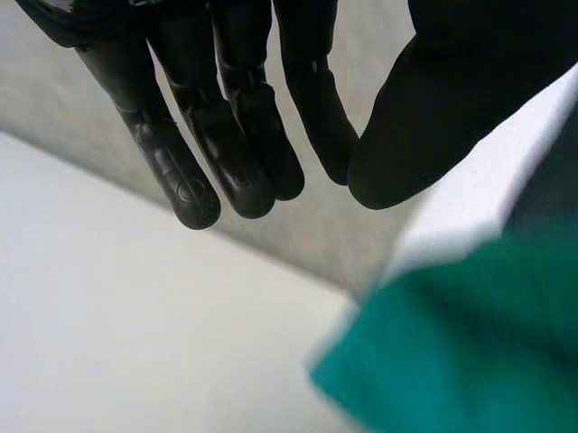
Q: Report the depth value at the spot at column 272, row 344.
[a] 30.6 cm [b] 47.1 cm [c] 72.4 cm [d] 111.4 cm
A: [b] 47.1 cm
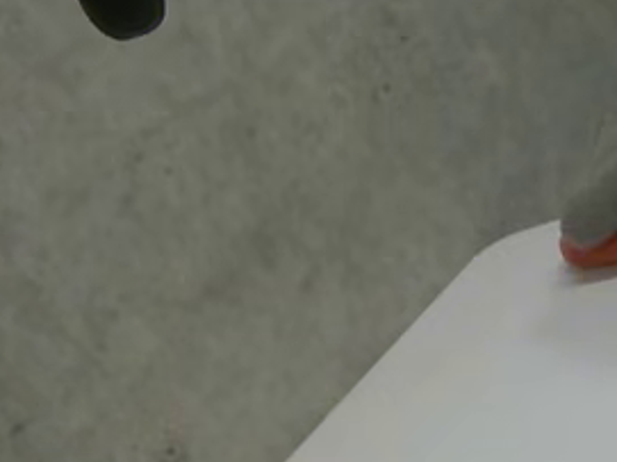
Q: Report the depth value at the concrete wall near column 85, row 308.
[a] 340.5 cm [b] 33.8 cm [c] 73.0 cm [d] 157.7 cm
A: [c] 73.0 cm
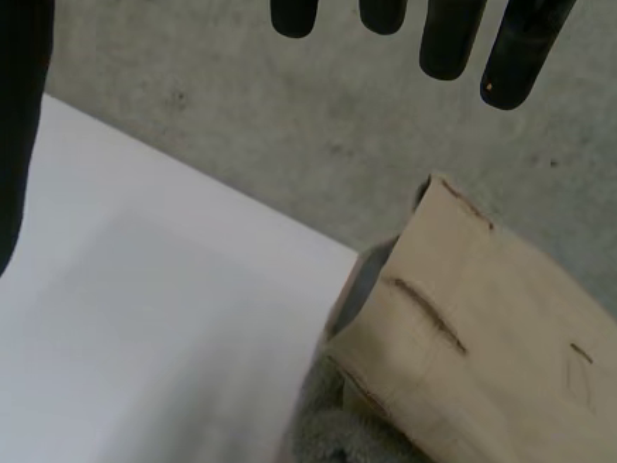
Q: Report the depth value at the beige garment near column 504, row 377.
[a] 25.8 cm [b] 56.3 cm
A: [a] 25.8 cm
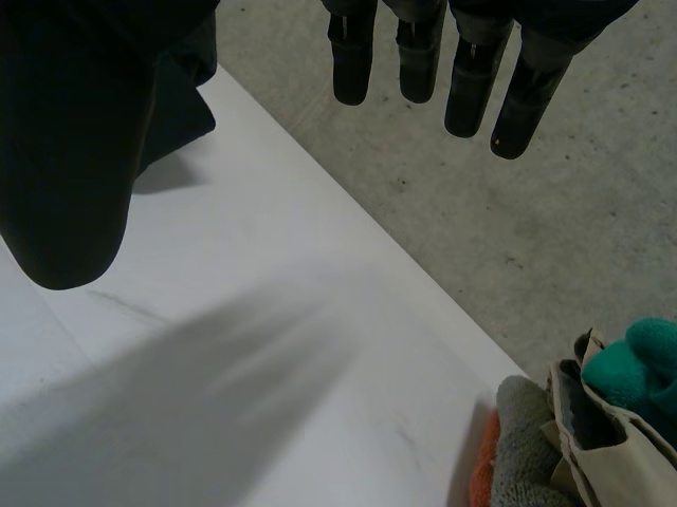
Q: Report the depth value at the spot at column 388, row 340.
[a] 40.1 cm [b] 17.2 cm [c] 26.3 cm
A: [a] 40.1 cm
